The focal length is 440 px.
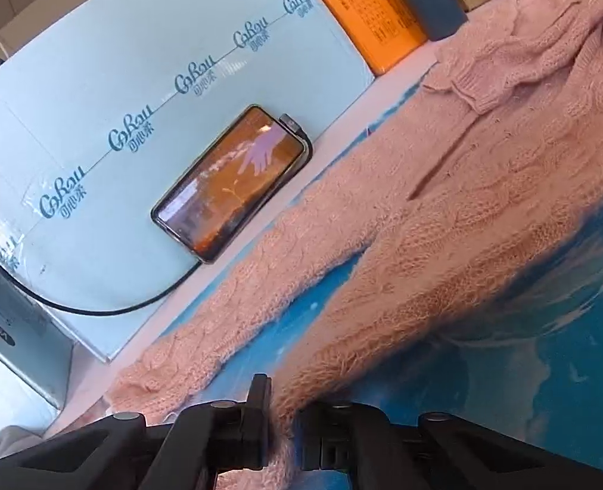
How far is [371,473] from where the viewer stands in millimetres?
70

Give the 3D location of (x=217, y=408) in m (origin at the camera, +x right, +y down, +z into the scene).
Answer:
(-0.020, 0.039, 0.101)

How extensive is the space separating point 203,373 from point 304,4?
1.480 ft

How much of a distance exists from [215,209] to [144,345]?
143mm

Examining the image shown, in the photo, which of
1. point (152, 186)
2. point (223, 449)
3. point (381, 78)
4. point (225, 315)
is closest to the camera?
point (223, 449)

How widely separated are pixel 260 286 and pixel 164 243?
0.175m

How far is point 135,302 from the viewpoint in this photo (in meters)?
0.395

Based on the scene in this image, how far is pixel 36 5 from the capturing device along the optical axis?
3.169 m

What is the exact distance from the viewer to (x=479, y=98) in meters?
0.272

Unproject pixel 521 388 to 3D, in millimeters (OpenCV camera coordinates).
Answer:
(71, 45, 124)

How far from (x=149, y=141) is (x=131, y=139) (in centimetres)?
1.8

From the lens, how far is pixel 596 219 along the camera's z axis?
153 mm

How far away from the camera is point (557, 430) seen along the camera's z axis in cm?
10.5

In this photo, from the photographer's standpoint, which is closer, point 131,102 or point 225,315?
point 225,315

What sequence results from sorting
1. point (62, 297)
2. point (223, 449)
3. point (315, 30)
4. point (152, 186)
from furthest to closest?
1. point (315, 30)
2. point (152, 186)
3. point (62, 297)
4. point (223, 449)

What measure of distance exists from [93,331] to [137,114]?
20.8cm

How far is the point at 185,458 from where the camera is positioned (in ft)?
0.244

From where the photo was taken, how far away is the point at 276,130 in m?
0.452

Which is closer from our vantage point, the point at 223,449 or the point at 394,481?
the point at 394,481

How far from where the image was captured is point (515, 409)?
0.394 feet

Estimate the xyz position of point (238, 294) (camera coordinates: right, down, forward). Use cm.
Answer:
(-4.0, 3.1, 27.9)

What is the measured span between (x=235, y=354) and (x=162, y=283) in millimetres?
187

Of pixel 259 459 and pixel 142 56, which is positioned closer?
pixel 259 459
